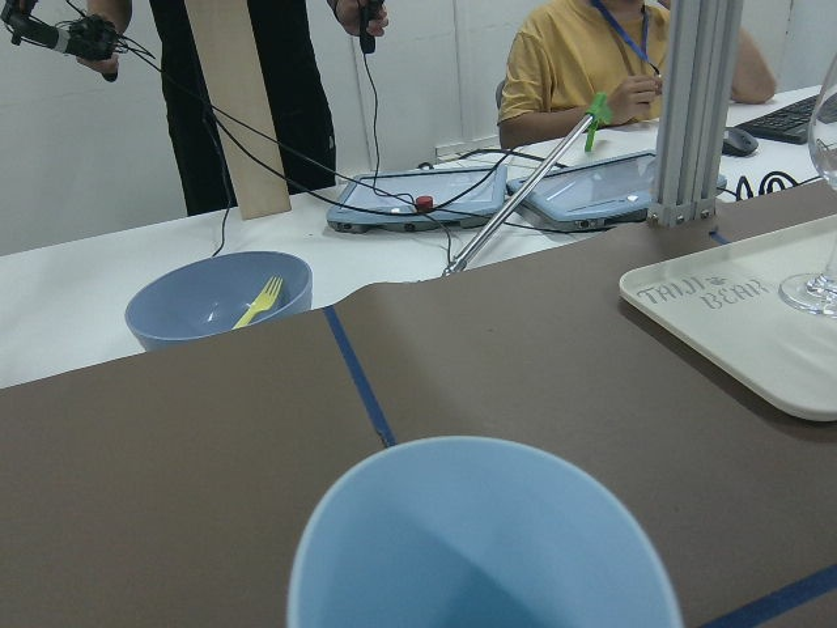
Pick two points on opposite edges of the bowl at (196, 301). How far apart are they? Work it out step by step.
Real size ≈ 19.4 cm
Edges: (126, 318), (310, 271)
Size in the image = sqrt((310 - 126)^2 + (318 - 271)^2) = 190 px
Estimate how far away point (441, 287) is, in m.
0.591
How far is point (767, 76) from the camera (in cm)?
140.2
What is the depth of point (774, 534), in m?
0.319
